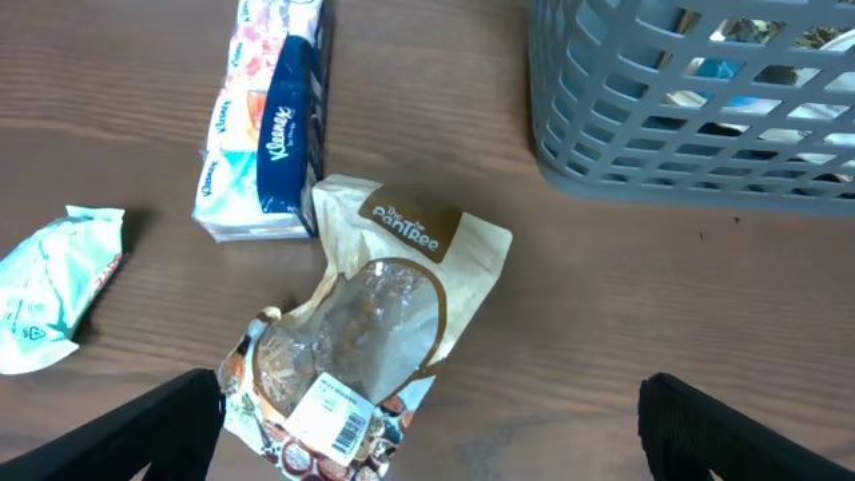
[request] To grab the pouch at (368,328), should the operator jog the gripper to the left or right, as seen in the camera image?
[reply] left
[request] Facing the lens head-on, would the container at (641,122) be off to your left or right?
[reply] left
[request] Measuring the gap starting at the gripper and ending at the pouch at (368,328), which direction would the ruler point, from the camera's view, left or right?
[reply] left
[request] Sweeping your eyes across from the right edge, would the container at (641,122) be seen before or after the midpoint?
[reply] before
